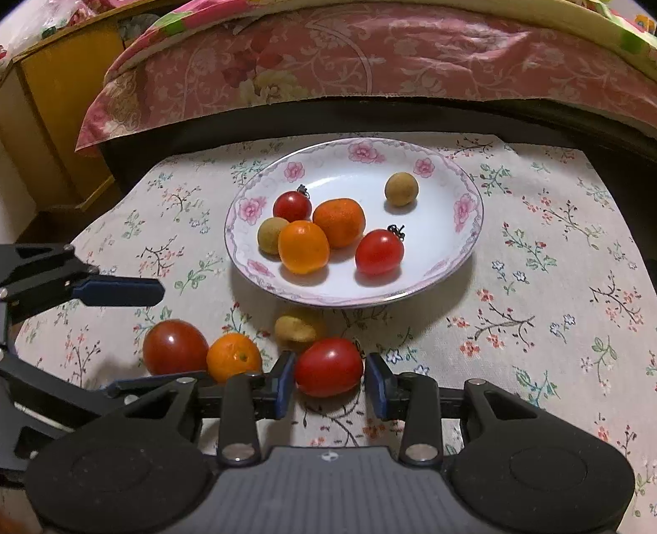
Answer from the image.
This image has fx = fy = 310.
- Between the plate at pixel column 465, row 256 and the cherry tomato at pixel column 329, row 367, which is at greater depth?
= plate
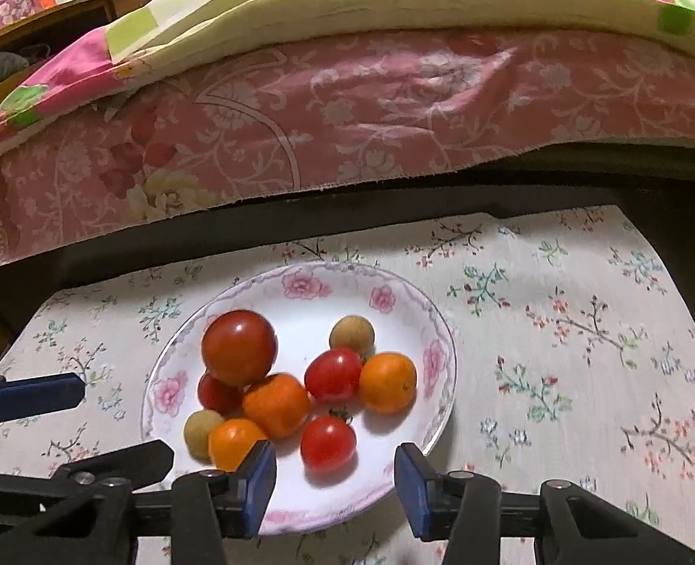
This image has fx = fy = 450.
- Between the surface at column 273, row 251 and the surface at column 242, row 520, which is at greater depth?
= surface at column 273, row 251
